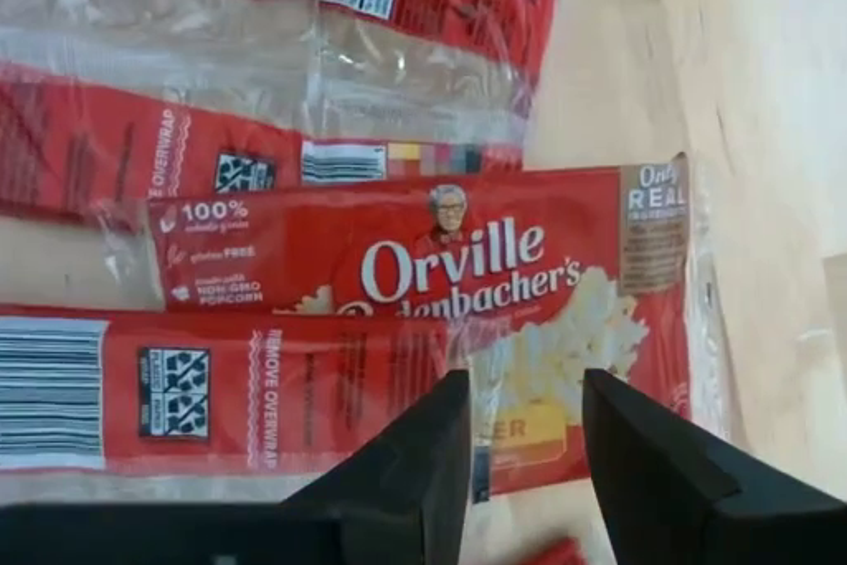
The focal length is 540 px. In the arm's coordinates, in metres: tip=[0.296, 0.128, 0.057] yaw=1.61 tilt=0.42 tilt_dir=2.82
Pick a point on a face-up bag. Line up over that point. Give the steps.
Face-up bag: at (438, 311)
Going straight down, the gripper lands at: (497, 365)
Error right in the picture: about -0.017 m
Error up in the picture: about 0.015 m
Picture right, in the arm's axes = (cos(yaw), sin(yaw)) = (cos(1.61), sin(1.61)) = (-0.039, 0.999)
Picture up, in the arm's axes = (-sin(yaw), cos(yaw)) = (-0.999, -0.039)
Move = error right * picture right + error up * picture up = -0.017 * (-0.039, 0.999) + 0.015 * (-0.999, -0.039) = (-0.014, -0.018) m
New position = tip + move = (0.296, 0.128) + (-0.014, -0.018) = (0.282, 0.110) m
Length of the move = sqrt((-0.014)^2 + (-0.018)^2) = 0.023 m
Already lined up (within 0.02 m)? 0.023 >= 0.02, so no
